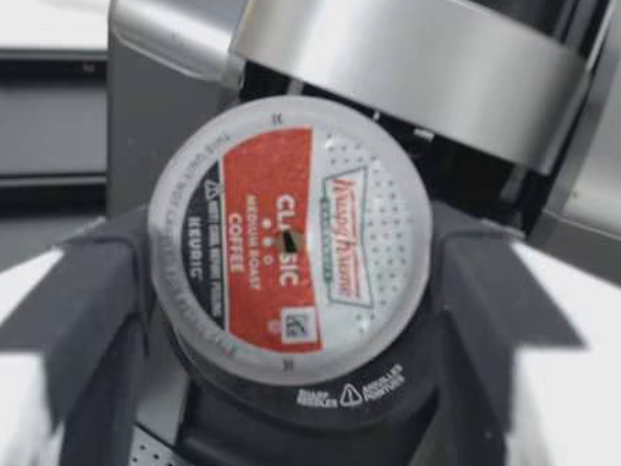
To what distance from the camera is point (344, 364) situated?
0.392 ft

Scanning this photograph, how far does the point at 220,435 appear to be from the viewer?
47.3cm

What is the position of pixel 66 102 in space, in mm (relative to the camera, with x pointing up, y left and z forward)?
(108, 201, 715)

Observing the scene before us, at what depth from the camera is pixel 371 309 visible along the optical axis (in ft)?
0.390

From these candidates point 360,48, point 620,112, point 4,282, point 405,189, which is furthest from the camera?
point 620,112

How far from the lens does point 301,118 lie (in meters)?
0.119

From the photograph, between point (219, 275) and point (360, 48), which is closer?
point (219, 275)

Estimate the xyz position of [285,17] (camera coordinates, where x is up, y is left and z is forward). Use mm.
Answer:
(56, 7, 228)

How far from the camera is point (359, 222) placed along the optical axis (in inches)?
4.66

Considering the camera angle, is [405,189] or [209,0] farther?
[209,0]

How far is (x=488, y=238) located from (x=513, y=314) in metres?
0.026

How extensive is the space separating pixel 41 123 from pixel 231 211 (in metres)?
0.608

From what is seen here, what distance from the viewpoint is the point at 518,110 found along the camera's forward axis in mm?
226

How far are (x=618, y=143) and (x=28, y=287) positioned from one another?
0.259 m

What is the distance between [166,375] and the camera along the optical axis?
1.451ft

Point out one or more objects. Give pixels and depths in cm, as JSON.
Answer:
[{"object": "coffee capsule", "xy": [289, 243], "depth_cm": 11.9}, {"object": "brushed-metal lid", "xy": [419, 30], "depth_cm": 21.6}]

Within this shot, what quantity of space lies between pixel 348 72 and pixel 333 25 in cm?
1.3

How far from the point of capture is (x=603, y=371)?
6.9 centimetres
